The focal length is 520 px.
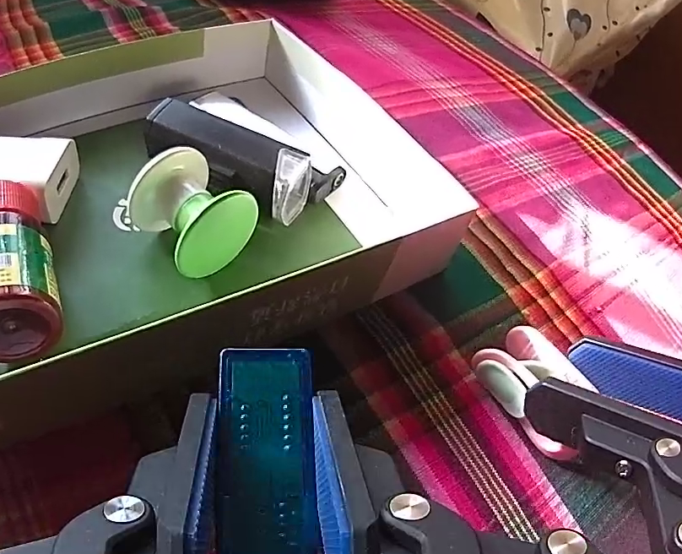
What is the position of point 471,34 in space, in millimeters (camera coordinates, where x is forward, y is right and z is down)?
(378, 111, -192)

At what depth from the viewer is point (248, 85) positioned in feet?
0.822

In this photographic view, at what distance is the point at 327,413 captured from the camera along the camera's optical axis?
0.356 feet

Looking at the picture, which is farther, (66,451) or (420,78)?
(420,78)

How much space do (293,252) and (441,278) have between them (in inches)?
2.24

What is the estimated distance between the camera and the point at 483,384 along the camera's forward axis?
0.557ft

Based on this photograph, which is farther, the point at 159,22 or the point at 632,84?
the point at 632,84

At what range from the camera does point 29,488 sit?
4.54 inches

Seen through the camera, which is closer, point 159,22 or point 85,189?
point 85,189

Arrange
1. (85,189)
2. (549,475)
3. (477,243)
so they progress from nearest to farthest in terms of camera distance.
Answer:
(549,475) → (85,189) → (477,243)

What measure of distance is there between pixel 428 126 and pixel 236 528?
222 mm

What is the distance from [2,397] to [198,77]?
0.183 meters

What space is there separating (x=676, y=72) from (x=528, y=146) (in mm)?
601

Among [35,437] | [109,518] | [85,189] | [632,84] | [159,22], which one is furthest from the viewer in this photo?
[632,84]

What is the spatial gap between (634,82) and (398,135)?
0.742 m

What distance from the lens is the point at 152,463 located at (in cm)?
8.9

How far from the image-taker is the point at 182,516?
0.074m

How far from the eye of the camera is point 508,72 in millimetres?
340

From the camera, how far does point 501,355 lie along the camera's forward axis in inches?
6.48

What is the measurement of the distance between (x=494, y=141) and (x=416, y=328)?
5.63 inches

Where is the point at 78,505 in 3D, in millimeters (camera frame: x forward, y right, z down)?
(117, -68, 62)

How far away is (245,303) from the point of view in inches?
5.21

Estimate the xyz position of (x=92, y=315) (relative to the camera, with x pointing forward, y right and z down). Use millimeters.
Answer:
(151, -78, 12)
